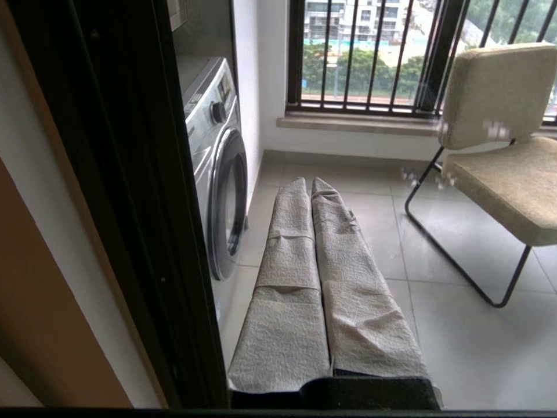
(1) Check which of pixel <191, 335> and pixel <207, 164> is farther from the camera. Use a full sentence.
Solution: When pixel <191, 335> and pixel <207, 164> are compared by camera distance, the farther is pixel <207, 164>.
(2) Calculate the distance from pixel <478, 86> to pixel <191, 335>. (Unit: inches) Use a full sentence.
Solution: Taking depth into account, pixel <478, 86> and pixel <191, 335> are 54 inches apart.
(3) Estimate depth: pixel <478, 86>. (Unit: inches) Use a full sentence.
Solution: The estimated depth of pixel <478, 86> from the camera is 57 inches.
(4) What's the 3D distance pixel <533, 310> to pixel <225, 132>? (Unit: inches) Use a full sentence.
Solution: Going straight from pixel <533, 310> to pixel <225, 132> covers 52 inches.
(5) Which has the lower depth value, pixel <531, 395> or pixel <412, 269>? Use a full sentence.
Solution: In the depth comparison of pixel <531, 395> and pixel <412, 269>, the closer one is pixel <531, 395>.
(6) does the camera sit more than 50 inches from pixel <225, 132>
Solution: No
(7) Pixel <533, 310> is how far from the camera? (Unit: inches) Use a full sentence.
Solution: The range from the camera to pixel <533, 310> is 57 inches.
(8) Work out how far pixel <531, 395> is from pixel <412, 269>. (Unit: inches) Use a full sentence.
Solution: The distance from pixel <531, 395> to pixel <412, 269> is 23 inches.
